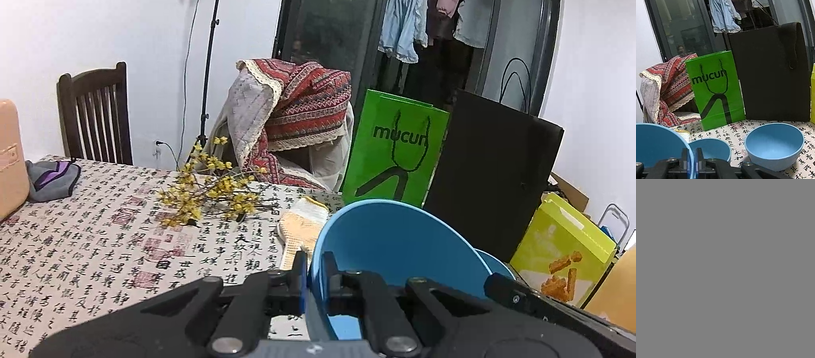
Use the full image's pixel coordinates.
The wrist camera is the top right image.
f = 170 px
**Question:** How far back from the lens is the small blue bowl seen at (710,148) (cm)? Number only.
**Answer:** 44.0

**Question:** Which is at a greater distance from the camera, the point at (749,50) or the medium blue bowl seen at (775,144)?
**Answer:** point at (749,50)

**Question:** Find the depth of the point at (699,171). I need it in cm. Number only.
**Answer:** 9.2

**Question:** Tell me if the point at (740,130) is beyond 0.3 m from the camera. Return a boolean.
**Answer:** true

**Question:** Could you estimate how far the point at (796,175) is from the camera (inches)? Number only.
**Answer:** 13.3

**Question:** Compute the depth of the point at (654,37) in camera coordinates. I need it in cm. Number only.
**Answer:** 183.3

